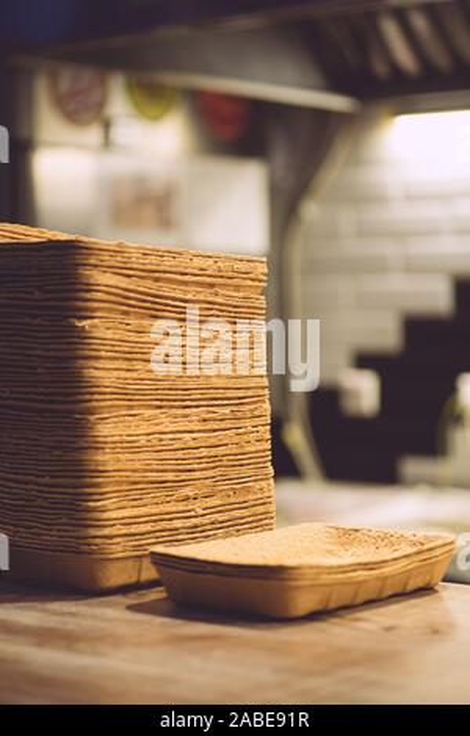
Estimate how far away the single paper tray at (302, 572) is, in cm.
123.5
